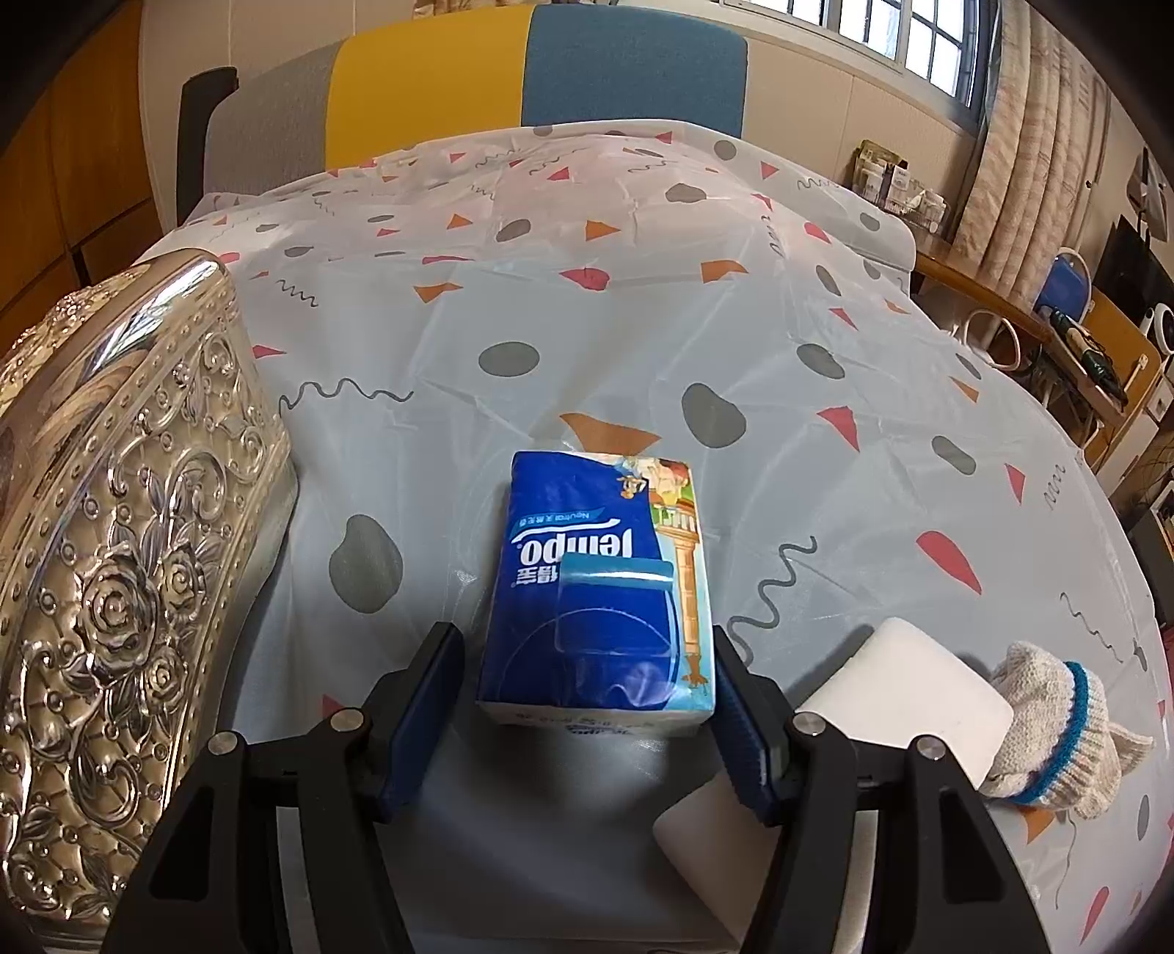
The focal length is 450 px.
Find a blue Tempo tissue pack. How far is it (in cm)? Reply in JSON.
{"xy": [601, 630], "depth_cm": 9.5}
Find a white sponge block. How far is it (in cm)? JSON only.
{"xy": [902, 687], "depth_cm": 9.5}
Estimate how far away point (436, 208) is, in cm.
38.1
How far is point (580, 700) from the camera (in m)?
0.088
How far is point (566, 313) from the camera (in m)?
0.224
